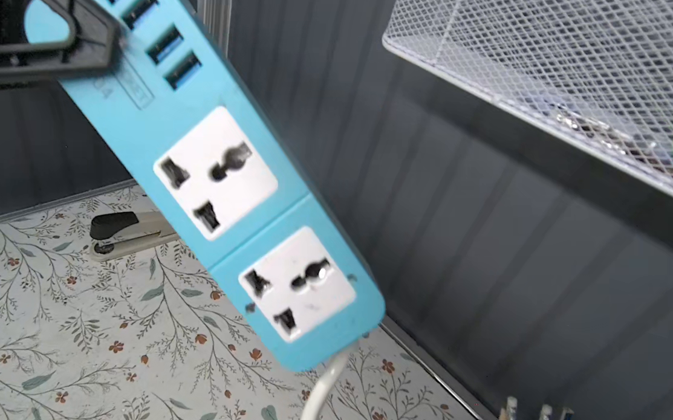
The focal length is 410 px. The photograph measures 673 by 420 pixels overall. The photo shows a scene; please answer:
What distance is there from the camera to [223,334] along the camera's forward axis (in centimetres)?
51.8

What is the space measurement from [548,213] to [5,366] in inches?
24.33

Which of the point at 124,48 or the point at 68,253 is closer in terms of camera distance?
the point at 124,48

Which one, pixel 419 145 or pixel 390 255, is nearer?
pixel 419 145

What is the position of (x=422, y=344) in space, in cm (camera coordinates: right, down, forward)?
(12.2, 18.7, 62.2)

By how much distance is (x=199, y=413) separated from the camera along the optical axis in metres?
0.429

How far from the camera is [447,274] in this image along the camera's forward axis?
1.848ft

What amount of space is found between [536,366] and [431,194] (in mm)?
224

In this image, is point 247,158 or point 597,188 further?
point 597,188

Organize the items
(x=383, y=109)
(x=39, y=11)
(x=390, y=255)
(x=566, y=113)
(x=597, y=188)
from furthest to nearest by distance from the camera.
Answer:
(x=390, y=255) → (x=383, y=109) → (x=597, y=188) → (x=566, y=113) → (x=39, y=11)

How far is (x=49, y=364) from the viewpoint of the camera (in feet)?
1.367

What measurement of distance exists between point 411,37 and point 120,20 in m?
0.286

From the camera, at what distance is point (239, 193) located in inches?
5.72

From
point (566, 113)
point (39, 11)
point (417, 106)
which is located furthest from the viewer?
point (417, 106)

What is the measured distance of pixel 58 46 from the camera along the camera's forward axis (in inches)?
4.74

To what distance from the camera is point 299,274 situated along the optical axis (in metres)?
0.154

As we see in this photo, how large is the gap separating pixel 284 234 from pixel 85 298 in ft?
1.579

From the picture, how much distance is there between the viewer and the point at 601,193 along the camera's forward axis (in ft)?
1.407

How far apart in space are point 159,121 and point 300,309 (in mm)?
83

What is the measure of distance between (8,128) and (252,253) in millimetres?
638

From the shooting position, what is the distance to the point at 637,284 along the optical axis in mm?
429

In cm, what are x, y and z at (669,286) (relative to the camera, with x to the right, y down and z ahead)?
(28.6, 6.6, 41.3)

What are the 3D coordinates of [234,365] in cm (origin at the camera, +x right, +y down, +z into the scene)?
(-13.0, 18.4, 48.8)
